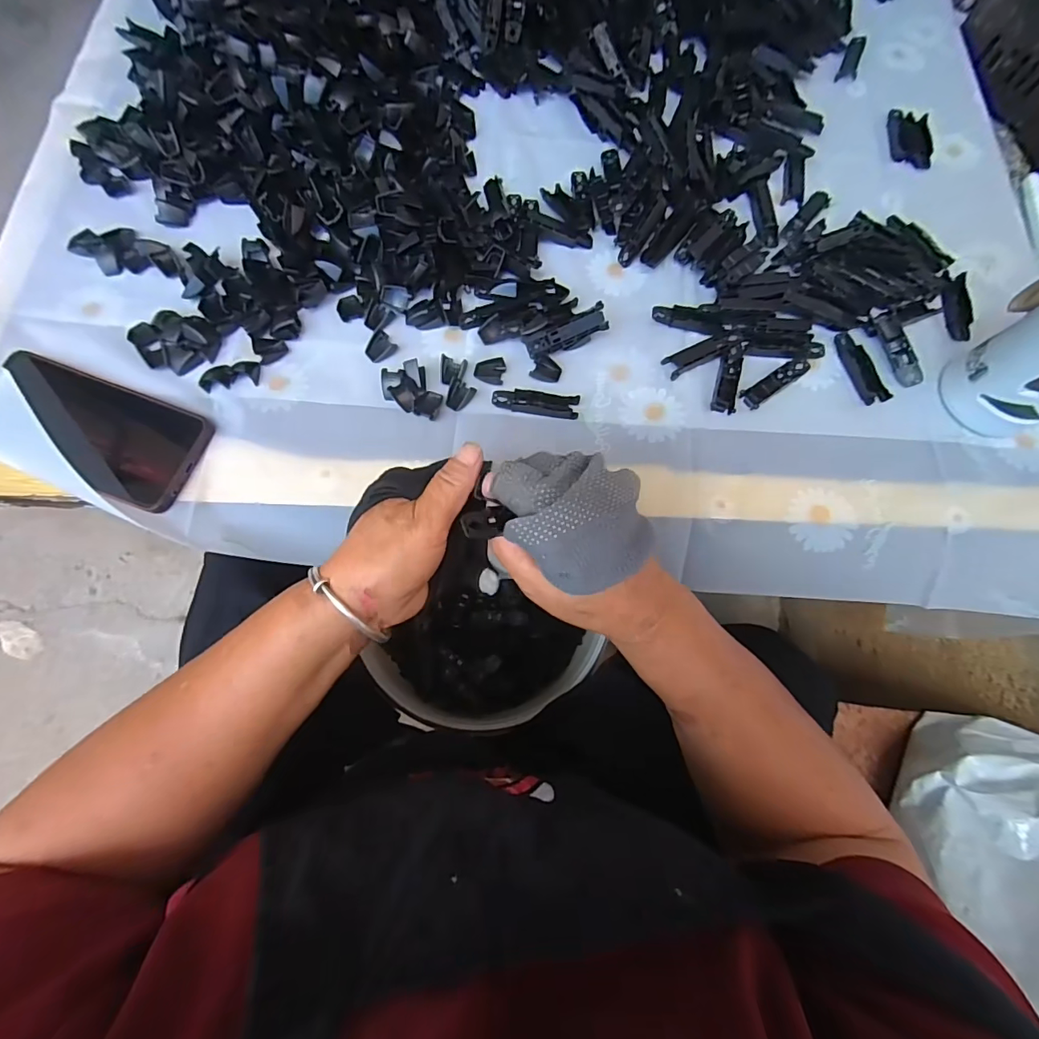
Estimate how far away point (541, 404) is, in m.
0.367
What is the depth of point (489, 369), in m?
0.372
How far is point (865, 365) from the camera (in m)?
0.381
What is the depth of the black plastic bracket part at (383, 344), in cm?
38.4
